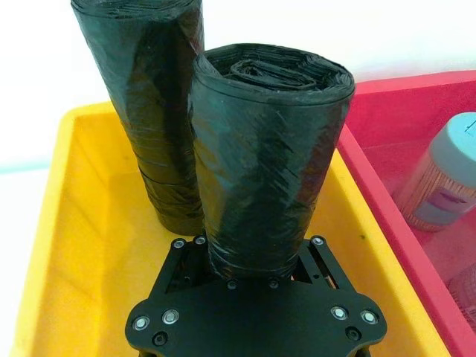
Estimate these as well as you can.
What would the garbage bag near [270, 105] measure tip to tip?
9.0cm
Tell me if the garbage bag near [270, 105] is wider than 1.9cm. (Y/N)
Y
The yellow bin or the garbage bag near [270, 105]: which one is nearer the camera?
The garbage bag
